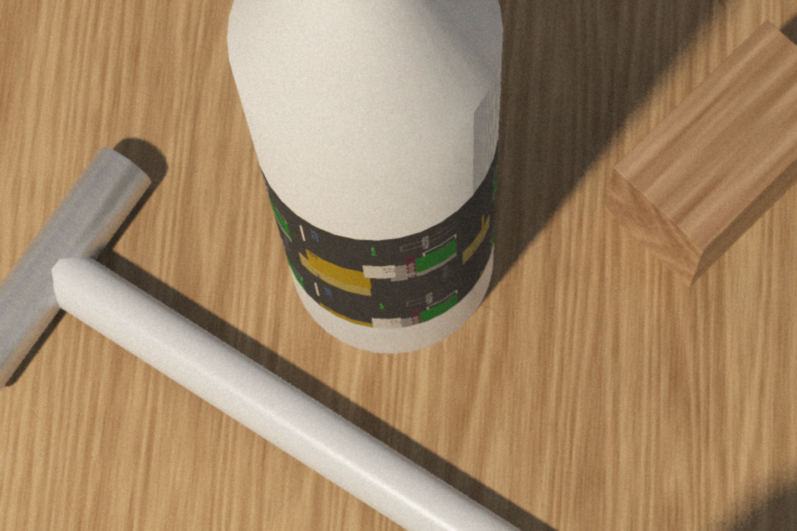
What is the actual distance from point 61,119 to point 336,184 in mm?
272

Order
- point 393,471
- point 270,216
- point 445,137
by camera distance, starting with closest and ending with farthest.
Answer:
point 445,137
point 393,471
point 270,216

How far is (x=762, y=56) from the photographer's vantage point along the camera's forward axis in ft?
2.64

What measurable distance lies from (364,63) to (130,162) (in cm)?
27.4

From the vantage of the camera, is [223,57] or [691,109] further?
[223,57]

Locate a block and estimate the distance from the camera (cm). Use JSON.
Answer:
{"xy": [714, 158], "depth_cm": 79.1}

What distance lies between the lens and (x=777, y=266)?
0.83 metres

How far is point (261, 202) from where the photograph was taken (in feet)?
2.78

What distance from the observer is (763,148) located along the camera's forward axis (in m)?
0.79

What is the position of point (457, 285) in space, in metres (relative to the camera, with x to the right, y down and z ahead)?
(0.023, 0.008, 0.766)

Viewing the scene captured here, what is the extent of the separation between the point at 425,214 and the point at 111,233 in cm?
21.4

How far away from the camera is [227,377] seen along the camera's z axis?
0.80m

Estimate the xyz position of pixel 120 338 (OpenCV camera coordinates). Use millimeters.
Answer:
(-116, 31, 812)

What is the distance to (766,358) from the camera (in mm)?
820

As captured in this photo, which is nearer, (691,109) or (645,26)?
(691,109)

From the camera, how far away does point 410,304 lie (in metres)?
0.76

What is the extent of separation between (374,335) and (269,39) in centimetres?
23.3

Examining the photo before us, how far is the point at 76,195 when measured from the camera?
0.83 m
